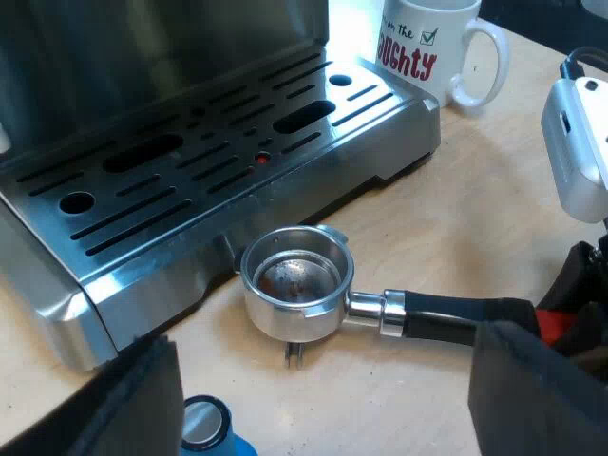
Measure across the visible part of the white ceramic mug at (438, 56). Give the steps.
Actual span ≈ 11.6 cm
Opposite edges: (376, 56), (508, 56)
Apparent span = 508 − 376 = 132 px
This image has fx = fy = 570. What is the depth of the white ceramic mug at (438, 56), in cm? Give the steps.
Depth = focal length × actual span ÷ apparent span = 570 × 11.6 ÷ 132 = 50.1 cm
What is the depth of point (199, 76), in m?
0.43
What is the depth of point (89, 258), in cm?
30.4
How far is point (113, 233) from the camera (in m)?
0.32
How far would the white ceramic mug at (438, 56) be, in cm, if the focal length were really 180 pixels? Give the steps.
Depth = focal length × actual span ÷ apparent span = 180 × 11.6 ÷ 132 = 15.8 cm
